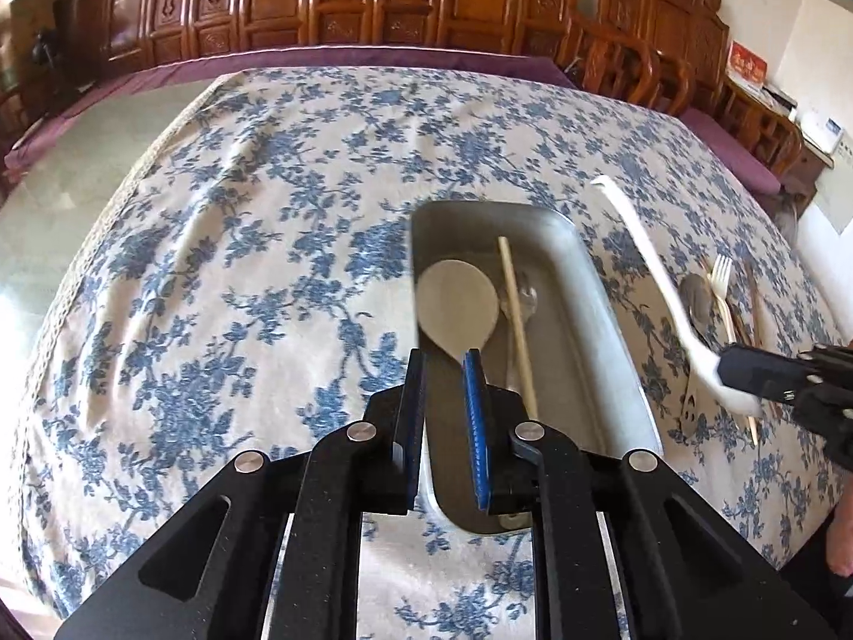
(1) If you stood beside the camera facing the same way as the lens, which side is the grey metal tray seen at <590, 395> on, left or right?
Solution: right
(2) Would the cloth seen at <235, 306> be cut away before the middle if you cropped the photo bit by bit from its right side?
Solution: no
